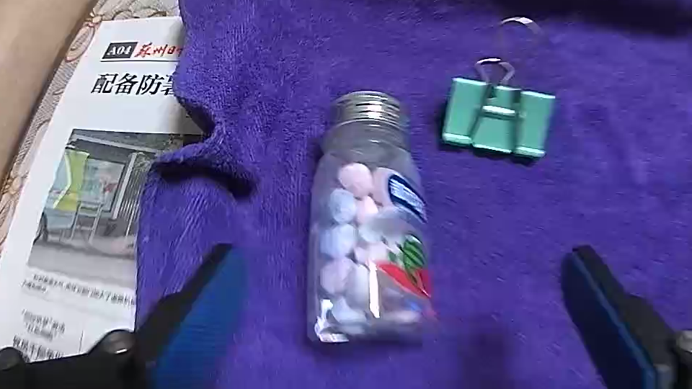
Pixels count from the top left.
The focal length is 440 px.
If the arm must stay on the far side of the green binder clip from the candy jar, which side of the green binder clip should it be on, left or right? right
If you widened the canvas to add room next to the green binder clip on the side away from the candy jar, which edge would you extend, left or right? right
Measuring in pixels up from the bottom edge of the photo, is the green binder clip at a lesser height than the candy jar? no
